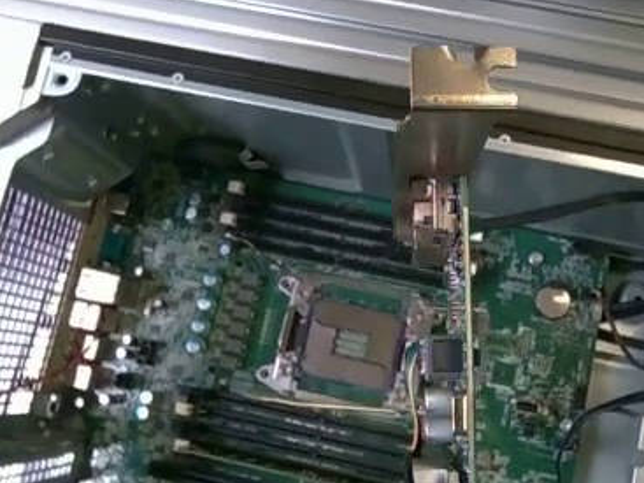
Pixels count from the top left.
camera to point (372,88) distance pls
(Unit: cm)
The depth is 28.5 centimetres.

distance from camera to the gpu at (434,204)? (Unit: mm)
144 millimetres.

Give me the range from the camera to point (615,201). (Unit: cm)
Looks like 28.0 centimetres.

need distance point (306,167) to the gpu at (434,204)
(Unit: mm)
Estimated: 269 millimetres.

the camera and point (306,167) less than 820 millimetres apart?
Yes

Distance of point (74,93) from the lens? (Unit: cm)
Roughly 30.9 centimetres.

